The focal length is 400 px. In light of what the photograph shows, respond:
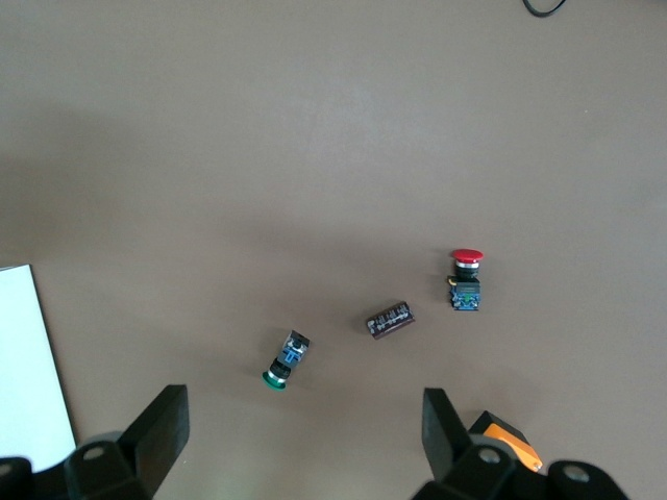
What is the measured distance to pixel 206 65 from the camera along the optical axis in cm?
51.6

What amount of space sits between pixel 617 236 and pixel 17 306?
0.819 metres

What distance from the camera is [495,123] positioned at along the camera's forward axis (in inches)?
20.26

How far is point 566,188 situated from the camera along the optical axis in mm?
526

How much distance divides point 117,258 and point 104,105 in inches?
8.21

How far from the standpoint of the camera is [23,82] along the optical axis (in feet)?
1.738

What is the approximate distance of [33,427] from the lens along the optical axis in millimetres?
553

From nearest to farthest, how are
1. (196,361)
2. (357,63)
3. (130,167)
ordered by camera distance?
(357,63)
(130,167)
(196,361)

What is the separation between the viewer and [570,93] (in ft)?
1.652

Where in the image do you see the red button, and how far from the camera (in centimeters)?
[466, 274], 53.1 centimeters

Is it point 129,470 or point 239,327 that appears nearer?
point 129,470

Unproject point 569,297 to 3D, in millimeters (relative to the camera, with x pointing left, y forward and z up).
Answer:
(-324, 555, -63)

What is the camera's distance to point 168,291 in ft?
1.898

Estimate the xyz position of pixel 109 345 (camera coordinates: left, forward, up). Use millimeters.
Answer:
(338, 599, -140)

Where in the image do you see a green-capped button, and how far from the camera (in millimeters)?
(282, 359), 555 millimeters

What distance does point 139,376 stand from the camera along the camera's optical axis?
607mm

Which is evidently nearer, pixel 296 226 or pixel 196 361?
pixel 296 226

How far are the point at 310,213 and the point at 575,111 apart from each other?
0.364 meters

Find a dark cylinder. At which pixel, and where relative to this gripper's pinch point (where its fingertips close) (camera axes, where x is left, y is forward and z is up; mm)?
[388, 320], offset (-82, 386, -34)

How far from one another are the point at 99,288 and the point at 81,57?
0.312 metres
